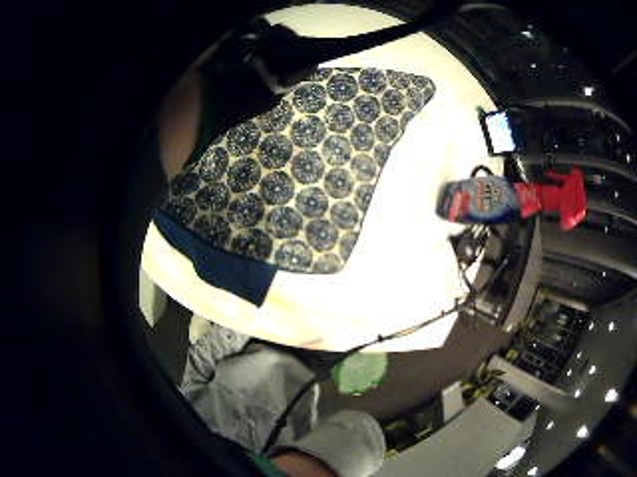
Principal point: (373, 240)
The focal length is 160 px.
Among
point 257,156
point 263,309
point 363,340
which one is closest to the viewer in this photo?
point 257,156

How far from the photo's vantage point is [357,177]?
7.51 inches

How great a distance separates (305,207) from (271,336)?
190 mm

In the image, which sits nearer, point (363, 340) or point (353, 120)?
point (353, 120)

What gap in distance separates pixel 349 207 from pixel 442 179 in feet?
0.616

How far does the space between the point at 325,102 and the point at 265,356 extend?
1.601 ft

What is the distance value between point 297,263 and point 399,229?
5.91 inches

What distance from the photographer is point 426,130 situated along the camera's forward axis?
0.785 feet

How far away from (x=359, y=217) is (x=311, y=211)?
61 mm

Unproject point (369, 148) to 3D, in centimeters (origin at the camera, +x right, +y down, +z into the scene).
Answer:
(-0.6, -11.9, 18.9)

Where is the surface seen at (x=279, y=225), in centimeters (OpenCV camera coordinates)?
(-9.0, -1.4, 14.0)

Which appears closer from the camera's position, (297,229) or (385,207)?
(297,229)

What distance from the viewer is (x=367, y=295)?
0.232 m

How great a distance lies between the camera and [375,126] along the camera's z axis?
17.7cm

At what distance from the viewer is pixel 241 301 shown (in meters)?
0.154

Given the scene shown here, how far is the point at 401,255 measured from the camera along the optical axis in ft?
0.813

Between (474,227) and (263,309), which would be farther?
(474,227)

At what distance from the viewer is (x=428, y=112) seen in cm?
23.7

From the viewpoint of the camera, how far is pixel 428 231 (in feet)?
0.876

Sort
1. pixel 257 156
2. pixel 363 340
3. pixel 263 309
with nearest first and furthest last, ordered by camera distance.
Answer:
pixel 257 156 < pixel 263 309 < pixel 363 340

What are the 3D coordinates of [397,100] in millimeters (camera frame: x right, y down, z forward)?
(32, -190, 164)

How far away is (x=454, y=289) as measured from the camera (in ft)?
1.082

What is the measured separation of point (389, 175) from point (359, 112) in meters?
0.098
